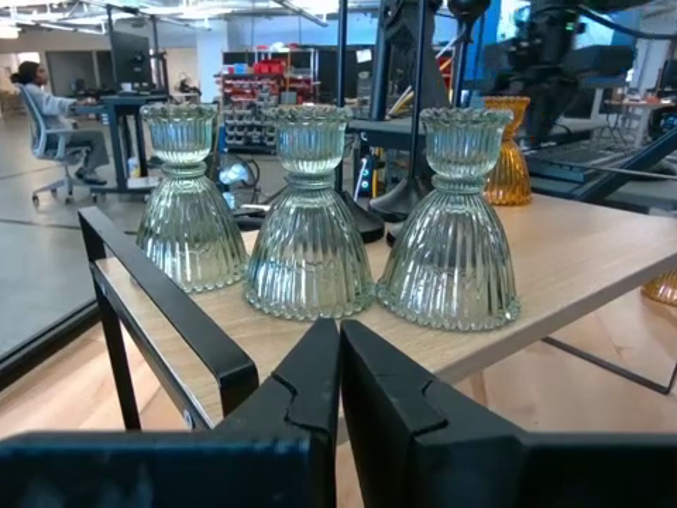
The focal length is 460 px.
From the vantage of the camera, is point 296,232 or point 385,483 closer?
point 385,483

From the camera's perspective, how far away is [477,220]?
0.645 ft

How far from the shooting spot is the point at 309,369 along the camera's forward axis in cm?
7.7

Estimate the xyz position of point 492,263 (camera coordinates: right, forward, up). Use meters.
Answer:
(0.064, 0.197, -0.004)

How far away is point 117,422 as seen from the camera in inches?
12.51

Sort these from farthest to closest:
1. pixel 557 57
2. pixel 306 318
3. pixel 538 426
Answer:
pixel 557 57 > pixel 538 426 > pixel 306 318

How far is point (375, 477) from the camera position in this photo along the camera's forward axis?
75 mm

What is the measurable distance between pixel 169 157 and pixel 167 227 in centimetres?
3.4

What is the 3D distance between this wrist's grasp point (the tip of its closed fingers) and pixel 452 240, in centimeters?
9.9

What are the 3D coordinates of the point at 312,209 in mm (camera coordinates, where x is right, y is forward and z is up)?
(-12, 199, 19)

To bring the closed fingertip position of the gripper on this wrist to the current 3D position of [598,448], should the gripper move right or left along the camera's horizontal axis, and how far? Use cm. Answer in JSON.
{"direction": "right", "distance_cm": 2.0}

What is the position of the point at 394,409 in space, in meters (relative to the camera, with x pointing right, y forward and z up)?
(0.008, 0.065, -0.022)

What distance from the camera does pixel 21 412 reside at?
322 mm

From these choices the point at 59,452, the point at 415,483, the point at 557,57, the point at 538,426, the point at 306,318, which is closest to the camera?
the point at 59,452

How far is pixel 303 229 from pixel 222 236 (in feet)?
0.176

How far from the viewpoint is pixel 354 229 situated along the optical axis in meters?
0.211

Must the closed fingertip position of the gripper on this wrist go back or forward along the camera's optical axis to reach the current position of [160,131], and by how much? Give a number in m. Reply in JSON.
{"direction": "forward", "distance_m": 0.101}

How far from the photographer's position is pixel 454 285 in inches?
7.57

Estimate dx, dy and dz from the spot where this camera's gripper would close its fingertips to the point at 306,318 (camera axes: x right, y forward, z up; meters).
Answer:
(-0.014, 0.082, -0.007)

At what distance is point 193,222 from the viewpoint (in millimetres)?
220

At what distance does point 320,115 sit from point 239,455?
0.580 feet

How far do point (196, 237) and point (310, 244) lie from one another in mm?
62

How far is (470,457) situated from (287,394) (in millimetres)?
31

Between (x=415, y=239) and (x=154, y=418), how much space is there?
0.804ft

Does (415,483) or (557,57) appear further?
(557,57)

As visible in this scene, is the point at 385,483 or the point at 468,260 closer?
the point at 385,483

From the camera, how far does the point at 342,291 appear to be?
19.8 cm
